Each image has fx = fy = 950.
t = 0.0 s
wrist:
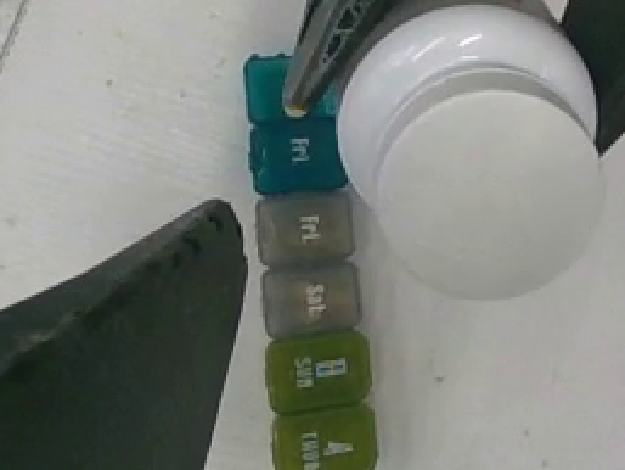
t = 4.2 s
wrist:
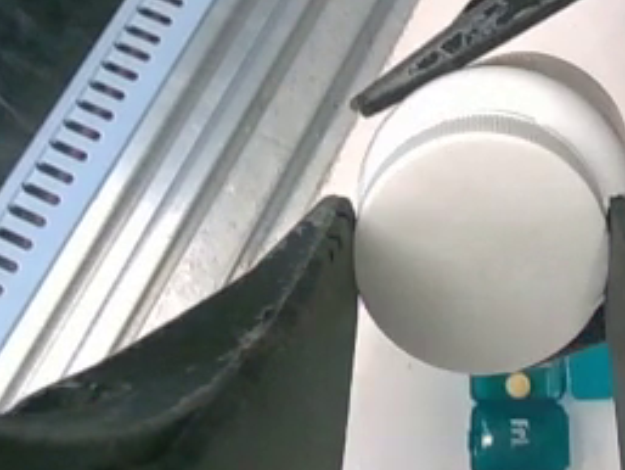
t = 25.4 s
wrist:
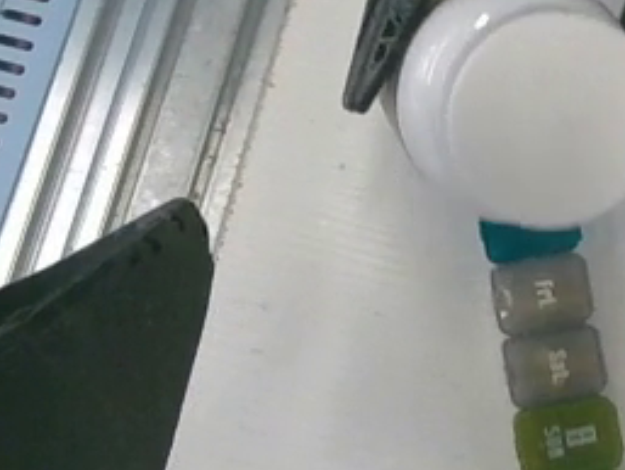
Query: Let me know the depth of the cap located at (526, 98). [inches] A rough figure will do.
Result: Close to 6 inches.
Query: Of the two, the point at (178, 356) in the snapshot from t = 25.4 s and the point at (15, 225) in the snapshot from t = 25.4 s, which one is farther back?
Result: It's the point at (15, 225) in the snapshot from t = 25.4 s.
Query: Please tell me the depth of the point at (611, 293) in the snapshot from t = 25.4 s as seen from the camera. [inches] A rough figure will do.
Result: I'd say 15 inches.
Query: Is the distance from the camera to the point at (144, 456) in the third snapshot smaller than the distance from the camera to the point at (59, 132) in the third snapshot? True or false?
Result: true
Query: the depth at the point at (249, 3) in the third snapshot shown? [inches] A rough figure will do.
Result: Approximately 17 inches.
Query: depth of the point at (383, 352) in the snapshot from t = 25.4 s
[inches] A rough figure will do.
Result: It's about 16 inches away.
